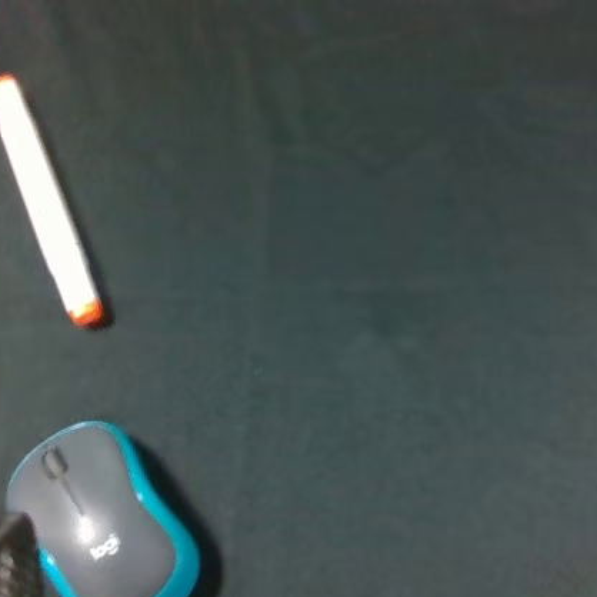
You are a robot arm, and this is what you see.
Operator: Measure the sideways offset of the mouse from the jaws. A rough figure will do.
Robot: 94 mm left
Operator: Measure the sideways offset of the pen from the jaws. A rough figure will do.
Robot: 142 mm left
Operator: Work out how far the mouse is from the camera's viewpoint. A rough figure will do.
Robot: ~352 mm
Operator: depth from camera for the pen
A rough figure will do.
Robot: ~436 mm
